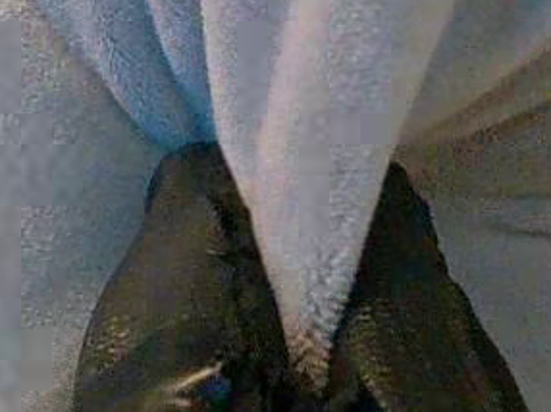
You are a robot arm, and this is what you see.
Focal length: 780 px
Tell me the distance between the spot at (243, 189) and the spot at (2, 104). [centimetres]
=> 3.5cm.
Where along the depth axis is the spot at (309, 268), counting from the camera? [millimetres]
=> 67mm.
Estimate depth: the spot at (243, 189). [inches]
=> 2.9in.
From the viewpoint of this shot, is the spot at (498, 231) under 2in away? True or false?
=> False.
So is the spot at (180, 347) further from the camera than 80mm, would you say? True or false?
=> False.
